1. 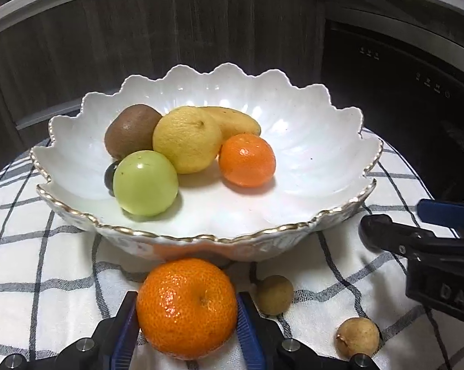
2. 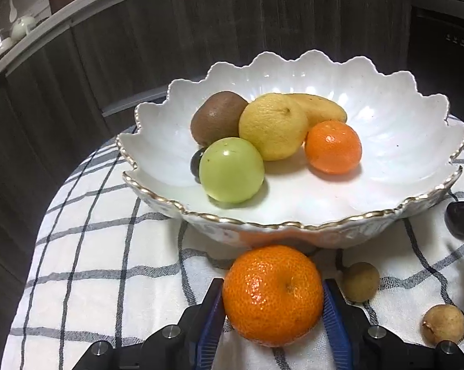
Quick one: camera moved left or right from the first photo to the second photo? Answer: left
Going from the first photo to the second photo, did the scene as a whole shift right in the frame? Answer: yes
